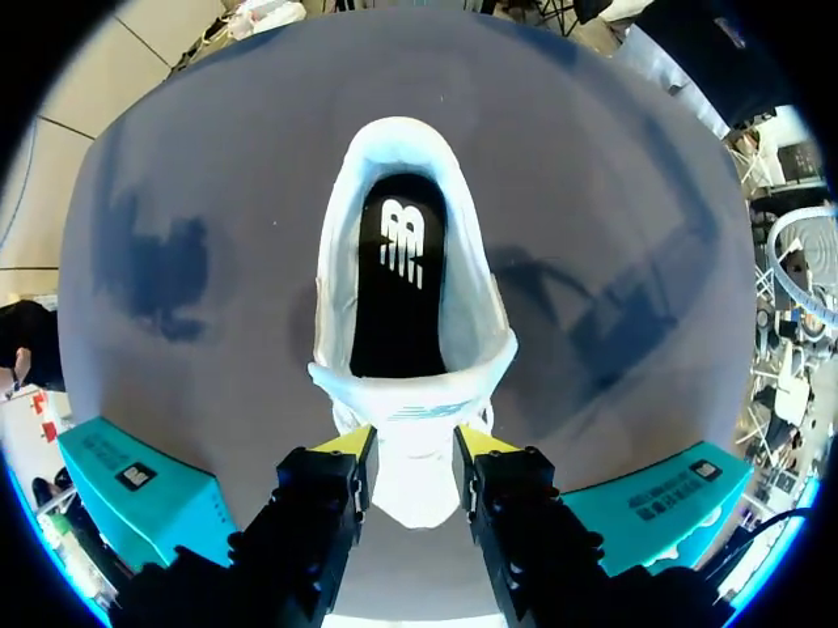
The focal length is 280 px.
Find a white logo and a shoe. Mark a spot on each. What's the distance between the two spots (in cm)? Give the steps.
White logo: at (402, 223), depth ≈ 17.7 cm
Shoe: at (417, 346), depth ≈ 19.0 cm
Offset across the image ≈ 8.3 cm
Depth offset = 19.0 − 17.7 = 1.3 cm
Distance = √(offset across the image² + depth offset²) = √(8.3² + 1.3²) = 8.4 cm
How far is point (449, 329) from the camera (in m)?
0.175
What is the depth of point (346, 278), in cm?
16.2
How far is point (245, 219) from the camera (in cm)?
21.5
